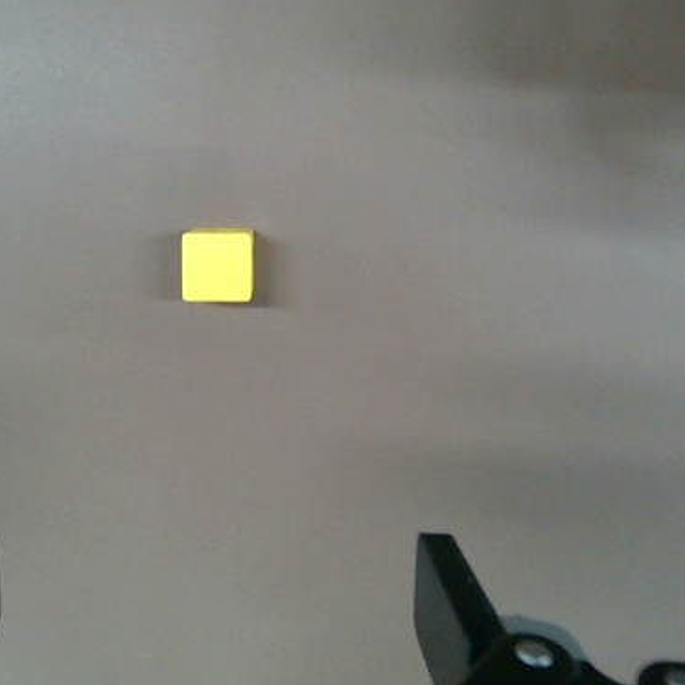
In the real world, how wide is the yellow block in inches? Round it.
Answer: 2
